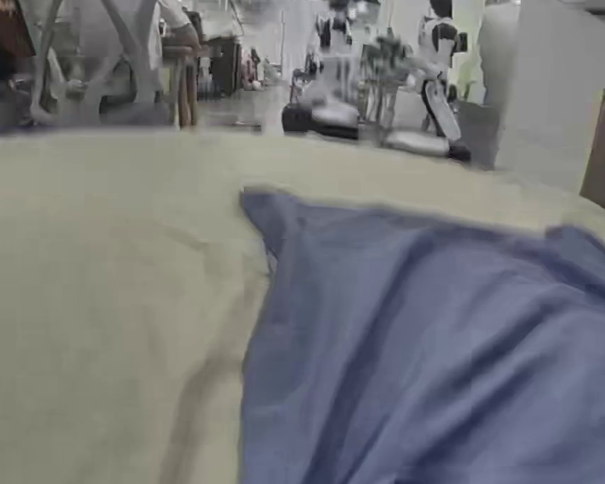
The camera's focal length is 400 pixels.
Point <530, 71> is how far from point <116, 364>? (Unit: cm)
About 354 cm apart.

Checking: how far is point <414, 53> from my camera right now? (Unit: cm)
Maybe 276 cm.

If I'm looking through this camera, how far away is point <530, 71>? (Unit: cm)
The depth is 279 cm.

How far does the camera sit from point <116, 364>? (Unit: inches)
Roughly 8 in from the viewpoint.

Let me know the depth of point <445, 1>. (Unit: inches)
About 107 in from the camera.

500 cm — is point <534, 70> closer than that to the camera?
Yes

